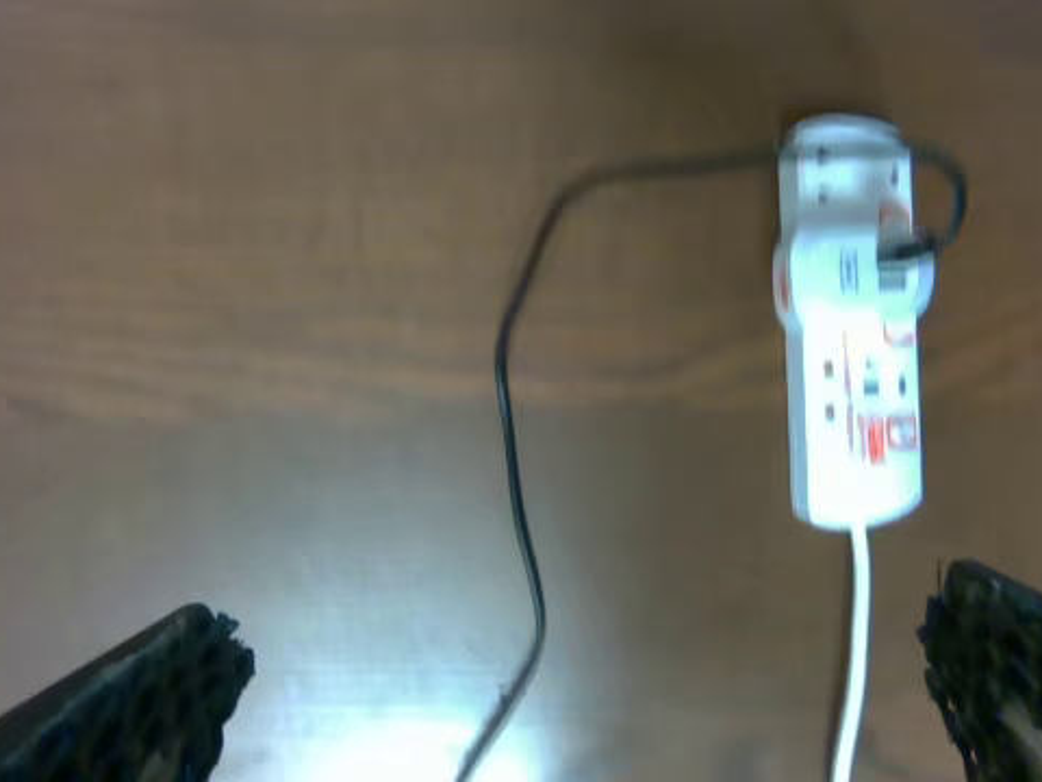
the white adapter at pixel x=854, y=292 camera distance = 32.7 centimeters
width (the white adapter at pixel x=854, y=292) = 6.7 centimeters
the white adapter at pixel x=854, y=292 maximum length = 21.4 centimeters
